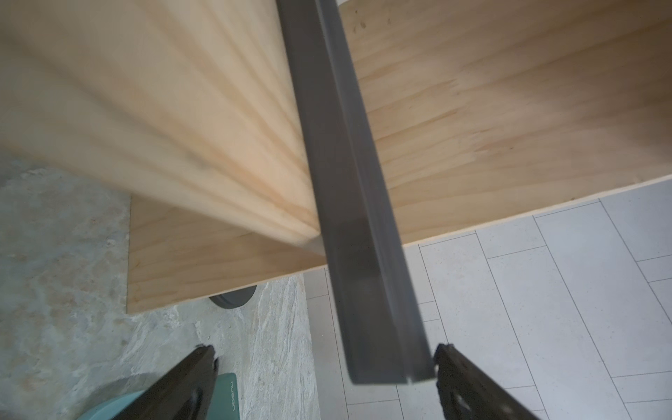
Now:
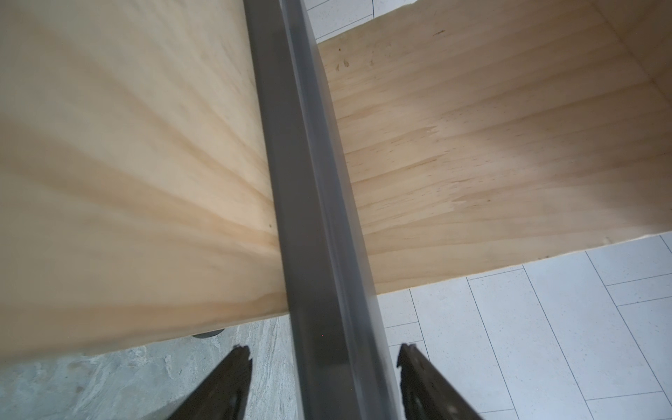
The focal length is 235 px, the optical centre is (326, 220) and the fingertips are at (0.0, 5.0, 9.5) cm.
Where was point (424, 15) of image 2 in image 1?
out of view
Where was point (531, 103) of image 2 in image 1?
[557, 47]
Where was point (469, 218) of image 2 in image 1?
[491, 167]
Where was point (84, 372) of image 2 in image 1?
[127, 328]
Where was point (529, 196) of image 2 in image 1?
[554, 141]
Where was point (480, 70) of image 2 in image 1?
[499, 19]
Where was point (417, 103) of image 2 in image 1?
[437, 57]
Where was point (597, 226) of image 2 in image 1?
[627, 165]
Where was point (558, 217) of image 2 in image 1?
[585, 159]
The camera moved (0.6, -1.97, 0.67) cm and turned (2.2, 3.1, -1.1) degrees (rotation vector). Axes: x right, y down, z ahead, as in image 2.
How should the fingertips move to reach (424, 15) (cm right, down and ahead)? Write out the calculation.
Match in image 1: out of view, so can't triangulate
Estimated depth ≈ 16.1 cm
Right of the camera ≈ 6.7 cm
Down from the camera ≈ -13.2 cm
From the fingertips = (right, down, depth) - fingertips = (6.7, -13.2, 16.1) - (0.0, 5.0, 9.5) = (6.7, -18.2, 6.6) cm
Between the fingers? no
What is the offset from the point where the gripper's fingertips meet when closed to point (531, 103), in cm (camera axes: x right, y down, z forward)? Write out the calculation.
Match in image 1: (557, 47)
Lens distortion: small, but non-square pixels can throw off triangulation
Estimated depth ≈ 12.9 cm
Right of the camera ≈ 11.3 cm
Down from the camera ≈ -6.0 cm
From the fingertips = (right, down, depth) - fingertips = (11.3, -6.0, 12.9) - (0.0, 5.0, 9.5) = (11.3, -11.0, 3.4) cm
Between the fingers? no
